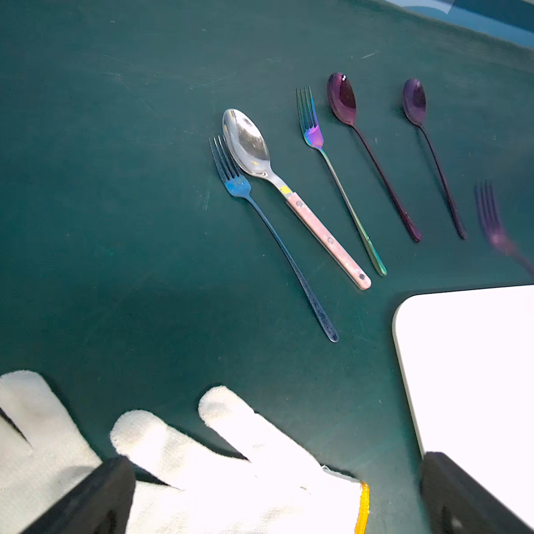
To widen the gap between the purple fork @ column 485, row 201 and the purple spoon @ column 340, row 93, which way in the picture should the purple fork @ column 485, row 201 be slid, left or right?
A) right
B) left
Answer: A) right
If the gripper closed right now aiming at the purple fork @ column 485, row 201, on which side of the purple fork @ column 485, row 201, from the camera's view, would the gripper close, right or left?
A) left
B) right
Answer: A) left
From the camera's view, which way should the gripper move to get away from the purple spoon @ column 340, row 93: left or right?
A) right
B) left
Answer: B) left
